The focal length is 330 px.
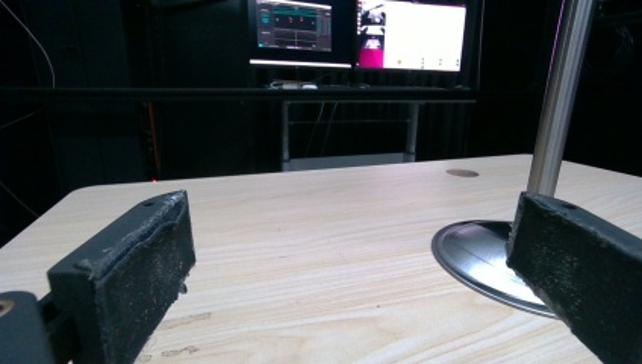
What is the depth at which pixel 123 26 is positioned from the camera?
1.04 meters

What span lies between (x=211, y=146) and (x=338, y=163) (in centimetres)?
65.5

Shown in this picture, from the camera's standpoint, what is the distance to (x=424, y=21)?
1306 millimetres

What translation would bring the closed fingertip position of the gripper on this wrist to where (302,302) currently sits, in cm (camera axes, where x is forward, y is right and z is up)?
(10.3, -2.2, -7.2)

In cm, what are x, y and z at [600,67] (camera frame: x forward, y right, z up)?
(113.0, 96.7, 39.8)

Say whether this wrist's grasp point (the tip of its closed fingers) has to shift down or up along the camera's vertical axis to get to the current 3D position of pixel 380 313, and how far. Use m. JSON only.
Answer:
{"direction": "down", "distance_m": 0.075}

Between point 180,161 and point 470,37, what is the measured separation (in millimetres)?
1434

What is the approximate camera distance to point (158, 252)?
0.07 metres

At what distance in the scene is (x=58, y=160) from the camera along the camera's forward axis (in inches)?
42.46

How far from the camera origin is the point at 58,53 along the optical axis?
100.6cm

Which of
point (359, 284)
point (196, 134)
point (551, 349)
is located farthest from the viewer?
point (196, 134)

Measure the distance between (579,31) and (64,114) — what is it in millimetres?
1296

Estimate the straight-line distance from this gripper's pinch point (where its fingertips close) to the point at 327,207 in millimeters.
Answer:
262

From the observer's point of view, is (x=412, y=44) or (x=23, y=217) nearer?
(x=23, y=217)

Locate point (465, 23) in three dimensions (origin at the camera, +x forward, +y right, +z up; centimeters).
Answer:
(136.7, 60.5, 66.4)

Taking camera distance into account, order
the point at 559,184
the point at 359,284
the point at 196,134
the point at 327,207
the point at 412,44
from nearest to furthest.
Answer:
1. the point at 359,284
2. the point at 327,207
3. the point at 559,184
4. the point at 412,44
5. the point at 196,134

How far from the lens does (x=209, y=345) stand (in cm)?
18.1

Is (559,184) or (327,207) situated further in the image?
(559,184)

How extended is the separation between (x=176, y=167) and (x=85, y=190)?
4.153ft

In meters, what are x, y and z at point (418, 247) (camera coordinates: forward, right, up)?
(0.288, 0.085, -0.058)

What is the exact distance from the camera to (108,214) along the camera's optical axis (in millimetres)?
350

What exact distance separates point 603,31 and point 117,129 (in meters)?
1.69

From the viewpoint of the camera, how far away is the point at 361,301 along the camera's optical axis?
218 mm

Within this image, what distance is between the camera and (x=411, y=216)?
35.3 centimetres

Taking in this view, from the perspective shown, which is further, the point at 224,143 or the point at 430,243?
the point at 224,143

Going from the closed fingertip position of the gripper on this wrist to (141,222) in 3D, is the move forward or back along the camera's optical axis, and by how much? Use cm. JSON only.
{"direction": "back", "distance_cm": 4.5}

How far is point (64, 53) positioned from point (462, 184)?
3.956 ft
